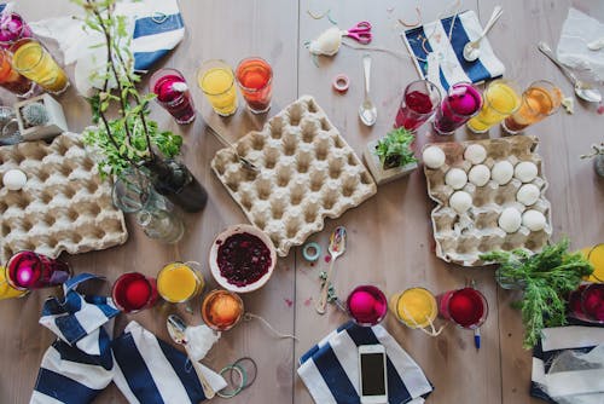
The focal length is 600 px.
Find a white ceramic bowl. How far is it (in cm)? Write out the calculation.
Position in the image: (222, 240)
Edge pixels: (234, 292), (248, 225)
Span in the image = sqrt((248 - 234)^2 + (292 - 225)^2) = 68 px
Actual span ≈ 15.4 cm
Depth = focal length * actual span / span in the image = 600 * 15.4 / 68 = 135.9 cm
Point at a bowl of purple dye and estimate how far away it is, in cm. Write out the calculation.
Position in the image: (242, 259)
Edge pixels: (231, 290), (254, 228)
Span in the image = sqrt((254 - 231)^2 + (290 - 228)^2) = 66 px
Actual span ≈ 15.3 cm
Depth = focal length * actual span / span in the image = 600 * 15.3 / 66 = 139.1 cm
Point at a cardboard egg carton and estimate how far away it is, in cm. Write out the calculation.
Position in the image: (295, 174)
Edge pixels: (226, 188), (360, 161)
Span in the image = sqrt((360 - 226)^2 + (188 - 161)^2) = 137 px
Actual span ≈ 32.7 cm
Depth = focal length * actual span / span in the image = 600 * 32.7 / 137 = 143.2 cm
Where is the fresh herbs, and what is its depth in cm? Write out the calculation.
Position in the image: (541, 283)
Edge pixels: (530, 347), (545, 247)
Span in the image = sqrt((545 - 530)^2 + (347 - 247)^2) = 101 px
Actual span ≈ 21.0 cm
Depth = focal length * actual span / span in the image = 600 * 21.0 / 101 = 124.8 cm
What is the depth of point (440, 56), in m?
1.508
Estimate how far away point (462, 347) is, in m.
1.381
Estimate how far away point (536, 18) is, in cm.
153.3
